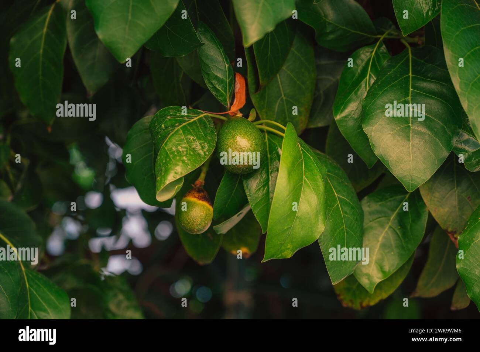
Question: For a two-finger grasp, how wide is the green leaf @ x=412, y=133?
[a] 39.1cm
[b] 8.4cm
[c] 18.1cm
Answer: [b] 8.4cm

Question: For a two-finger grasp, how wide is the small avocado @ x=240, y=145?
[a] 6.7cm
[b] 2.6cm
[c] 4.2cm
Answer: [c] 4.2cm

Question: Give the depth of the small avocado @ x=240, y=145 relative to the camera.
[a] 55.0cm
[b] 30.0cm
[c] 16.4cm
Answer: [a] 55.0cm

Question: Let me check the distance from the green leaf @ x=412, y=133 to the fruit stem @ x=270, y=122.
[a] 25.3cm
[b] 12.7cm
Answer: [b] 12.7cm

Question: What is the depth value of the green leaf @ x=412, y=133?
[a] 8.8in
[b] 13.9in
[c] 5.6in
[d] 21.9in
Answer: [d] 21.9in

